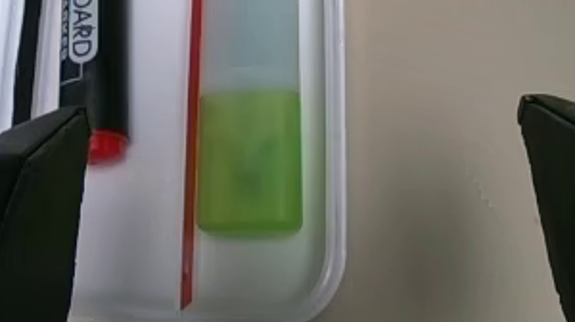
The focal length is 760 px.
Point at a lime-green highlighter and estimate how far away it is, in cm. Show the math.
Position in the image: (252, 192)
Opposite edges: (202, 33), (298, 33)
Apparent size = 298 - 202 = 96 px
True size ≈ 2.5 cm
Distance from the camera = focal length · true size / apparent size = 760 · 2.5 / 96 = 19.8 cm
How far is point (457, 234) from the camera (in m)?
0.182
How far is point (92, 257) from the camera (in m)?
0.193
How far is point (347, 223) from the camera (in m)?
0.187
